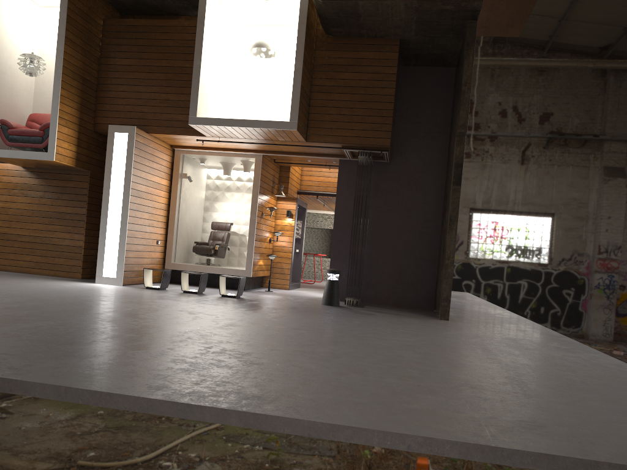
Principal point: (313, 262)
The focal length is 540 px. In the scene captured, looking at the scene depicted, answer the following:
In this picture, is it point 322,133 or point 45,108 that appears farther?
point 45,108

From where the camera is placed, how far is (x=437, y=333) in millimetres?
7372

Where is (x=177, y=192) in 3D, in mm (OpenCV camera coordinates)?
(-3045, -1557, 12121)

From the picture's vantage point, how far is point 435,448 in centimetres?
288

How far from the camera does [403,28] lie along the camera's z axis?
31.6 feet

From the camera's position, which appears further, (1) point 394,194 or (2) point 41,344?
(1) point 394,194

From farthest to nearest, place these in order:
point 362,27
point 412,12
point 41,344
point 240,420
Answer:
1. point 362,27
2. point 412,12
3. point 41,344
4. point 240,420

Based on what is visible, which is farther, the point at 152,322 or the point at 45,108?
the point at 45,108

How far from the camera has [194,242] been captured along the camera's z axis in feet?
42.6

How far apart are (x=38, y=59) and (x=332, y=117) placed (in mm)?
5670

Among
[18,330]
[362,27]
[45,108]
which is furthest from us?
[45,108]

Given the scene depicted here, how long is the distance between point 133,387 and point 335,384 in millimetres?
1397

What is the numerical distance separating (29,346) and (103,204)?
6.78 meters

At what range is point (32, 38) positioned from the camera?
11.2 meters

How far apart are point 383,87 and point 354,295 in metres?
3.97

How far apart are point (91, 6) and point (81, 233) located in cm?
448

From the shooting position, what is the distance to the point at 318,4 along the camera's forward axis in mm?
9110

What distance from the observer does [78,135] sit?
1059 centimetres

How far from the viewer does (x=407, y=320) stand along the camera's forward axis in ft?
28.9

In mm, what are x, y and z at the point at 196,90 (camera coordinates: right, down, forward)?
(-2096, -3078, 9743)

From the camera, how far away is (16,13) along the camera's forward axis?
420 inches

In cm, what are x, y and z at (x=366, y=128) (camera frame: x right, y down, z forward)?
(99, -251, 1017)

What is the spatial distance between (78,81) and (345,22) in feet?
17.2
